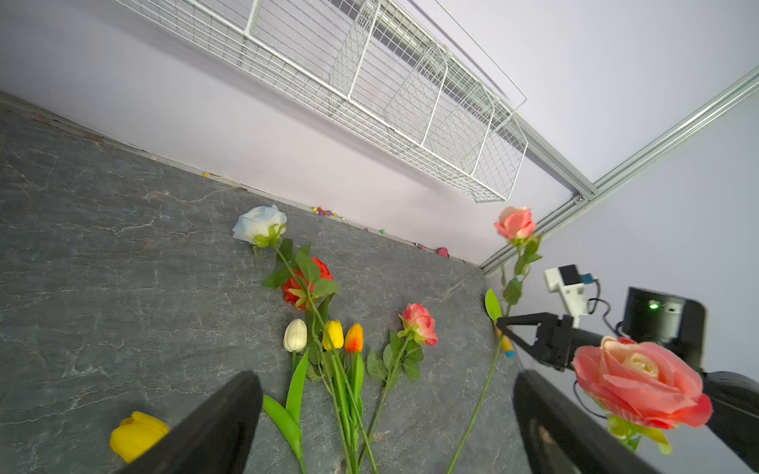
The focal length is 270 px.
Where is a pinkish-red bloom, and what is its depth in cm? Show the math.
Location: (639, 379)
Edge pixels: (636, 423), (650, 342)
Span in the image = √((650 − 636)² + (423 − 342)²) = 82 px
Actual span ≈ 6.3 cm
Distance from the camera = focal length × actual span / span in the image = 270 × 6.3 / 82 = 20.7 cm
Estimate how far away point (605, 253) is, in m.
0.713
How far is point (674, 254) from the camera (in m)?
0.610
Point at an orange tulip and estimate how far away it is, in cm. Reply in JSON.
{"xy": [354, 338], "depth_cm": 45.7}
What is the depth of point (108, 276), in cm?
33.3
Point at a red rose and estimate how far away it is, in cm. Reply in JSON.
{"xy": [293, 293], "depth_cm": 44.4}
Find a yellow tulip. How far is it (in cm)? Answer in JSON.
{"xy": [140, 430], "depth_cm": 25.9}
